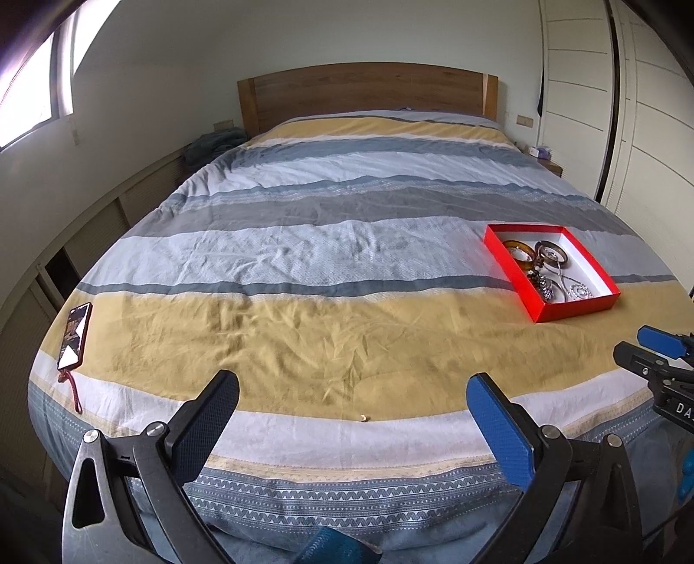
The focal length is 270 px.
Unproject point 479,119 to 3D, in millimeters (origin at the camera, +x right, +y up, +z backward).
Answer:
(814, 1134, -1307)

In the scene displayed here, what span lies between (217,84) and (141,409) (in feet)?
6.92

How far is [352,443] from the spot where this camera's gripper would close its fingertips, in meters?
0.13

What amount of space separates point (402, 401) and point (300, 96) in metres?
1.91

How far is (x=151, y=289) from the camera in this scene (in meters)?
0.37

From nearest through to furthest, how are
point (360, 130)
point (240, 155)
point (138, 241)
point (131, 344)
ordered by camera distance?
point (131, 344)
point (138, 241)
point (240, 155)
point (360, 130)

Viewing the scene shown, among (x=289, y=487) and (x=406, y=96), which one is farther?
(x=406, y=96)

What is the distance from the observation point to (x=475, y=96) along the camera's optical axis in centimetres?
136.4

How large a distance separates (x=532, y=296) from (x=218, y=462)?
41.5 cm

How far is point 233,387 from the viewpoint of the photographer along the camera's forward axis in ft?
0.31

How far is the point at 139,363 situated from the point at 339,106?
6.008ft

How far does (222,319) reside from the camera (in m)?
0.32

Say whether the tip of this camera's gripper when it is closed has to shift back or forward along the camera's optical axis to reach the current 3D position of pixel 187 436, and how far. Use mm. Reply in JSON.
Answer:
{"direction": "back", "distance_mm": 71}

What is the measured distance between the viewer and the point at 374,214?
0.52m

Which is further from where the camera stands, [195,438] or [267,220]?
[267,220]

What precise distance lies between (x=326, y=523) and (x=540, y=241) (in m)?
0.56

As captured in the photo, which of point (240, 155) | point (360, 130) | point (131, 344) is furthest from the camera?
point (360, 130)

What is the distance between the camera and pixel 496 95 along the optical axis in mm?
1313

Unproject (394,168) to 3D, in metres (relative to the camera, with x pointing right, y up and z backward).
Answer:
(0.125, 0.389, -0.748)

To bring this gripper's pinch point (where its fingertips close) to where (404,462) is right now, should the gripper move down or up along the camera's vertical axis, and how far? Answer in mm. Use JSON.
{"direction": "down", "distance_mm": 109}

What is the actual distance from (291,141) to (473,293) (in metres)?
1.26

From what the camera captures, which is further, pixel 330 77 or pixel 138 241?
pixel 330 77

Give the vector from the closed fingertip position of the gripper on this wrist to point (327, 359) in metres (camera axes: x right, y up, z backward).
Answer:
(-0.027, -0.035, -0.154)

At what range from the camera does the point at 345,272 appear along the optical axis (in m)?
0.39

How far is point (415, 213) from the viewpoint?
512 mm

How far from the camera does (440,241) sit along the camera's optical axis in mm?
435

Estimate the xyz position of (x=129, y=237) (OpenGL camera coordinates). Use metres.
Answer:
(-0.590, 0.152, -0.509)
